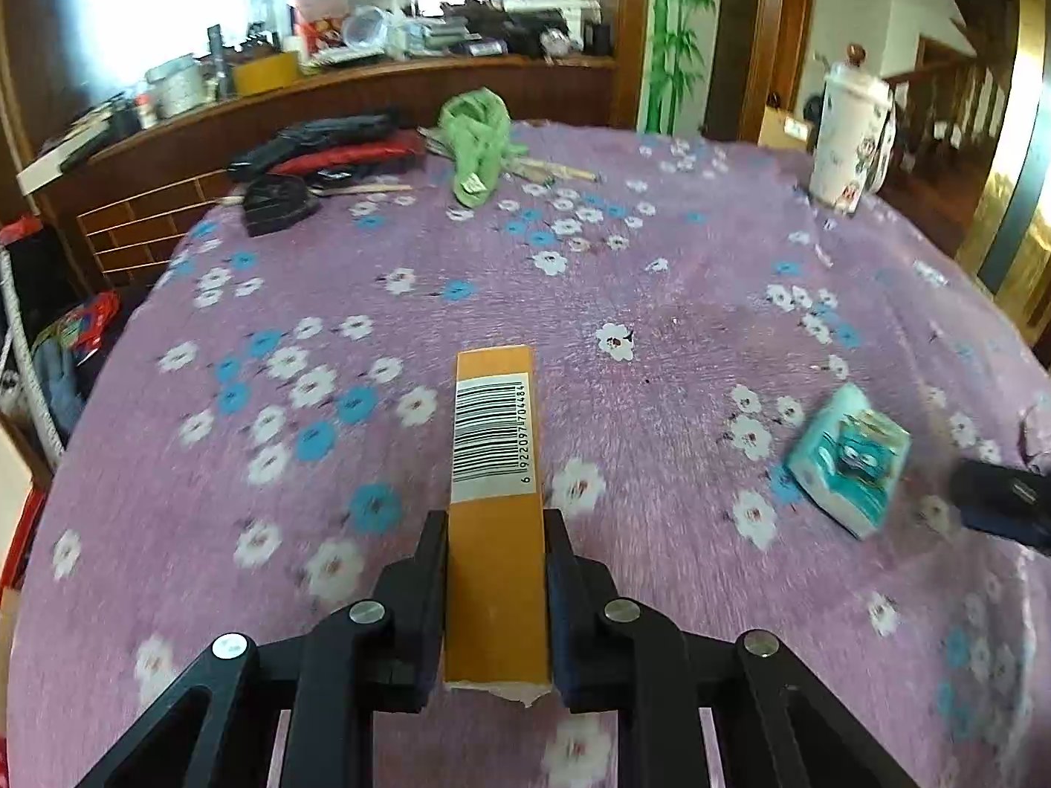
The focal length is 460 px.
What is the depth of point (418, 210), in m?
0.34
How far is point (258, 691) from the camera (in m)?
0.06
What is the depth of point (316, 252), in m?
0.30
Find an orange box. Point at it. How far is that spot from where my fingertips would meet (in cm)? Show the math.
Where the fingertips would meet: pixel (493, 524), depth ≈ 13.1 cm
Orange box: pixel (495, 506), depth ≈ 11.0 cm
Forward = object depth - fingertip depth = 11.0 - 13.1 = -2.1 cm
Right of the fingertips ≈ 0.0 cm
Down from the fingertips ≈ -1.0 cm
Straight-line distance = √(forward² + right² + down²) = √((-2.1)² + 0.0² + (-1.0)²) = 2.3 cm
